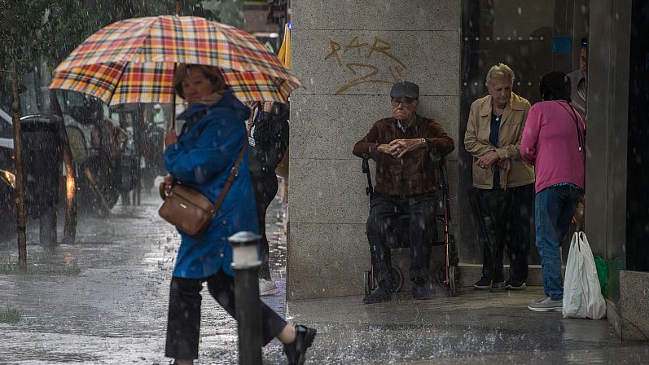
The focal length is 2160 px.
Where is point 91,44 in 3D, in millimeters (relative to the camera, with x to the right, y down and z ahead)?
(-1286, -762, 11929)

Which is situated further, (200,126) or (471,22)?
(471,22)

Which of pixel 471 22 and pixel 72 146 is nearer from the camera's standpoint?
pixel 471 22

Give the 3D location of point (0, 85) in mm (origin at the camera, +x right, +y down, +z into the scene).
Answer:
(-4621, -1387, 30812)

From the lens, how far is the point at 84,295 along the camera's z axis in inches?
781

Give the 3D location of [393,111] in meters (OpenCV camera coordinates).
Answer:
(0.60, -0.62, 18.75)

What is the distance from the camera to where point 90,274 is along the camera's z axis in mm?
23000

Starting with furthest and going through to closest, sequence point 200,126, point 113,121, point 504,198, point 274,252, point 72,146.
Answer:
point 113,121 → point 72,146 → point 274,252 → point 504,198 → point 200,126

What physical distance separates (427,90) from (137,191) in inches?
1352

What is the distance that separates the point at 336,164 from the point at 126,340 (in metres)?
4.92

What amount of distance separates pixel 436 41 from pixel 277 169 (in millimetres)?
2019

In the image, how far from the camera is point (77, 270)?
23.2 metres

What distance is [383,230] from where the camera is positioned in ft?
60.8

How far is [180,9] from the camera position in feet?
119

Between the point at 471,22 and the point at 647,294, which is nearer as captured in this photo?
the point at 647,294

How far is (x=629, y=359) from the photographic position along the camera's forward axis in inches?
517

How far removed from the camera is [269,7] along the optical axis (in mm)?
53906

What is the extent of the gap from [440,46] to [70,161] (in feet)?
38.4

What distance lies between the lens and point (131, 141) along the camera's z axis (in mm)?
53437

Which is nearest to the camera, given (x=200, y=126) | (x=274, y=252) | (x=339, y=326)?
(x=200, y=126)

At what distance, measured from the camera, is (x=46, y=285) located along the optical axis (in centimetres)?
2103

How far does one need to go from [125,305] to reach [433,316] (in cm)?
315

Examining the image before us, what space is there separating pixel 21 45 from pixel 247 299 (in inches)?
537
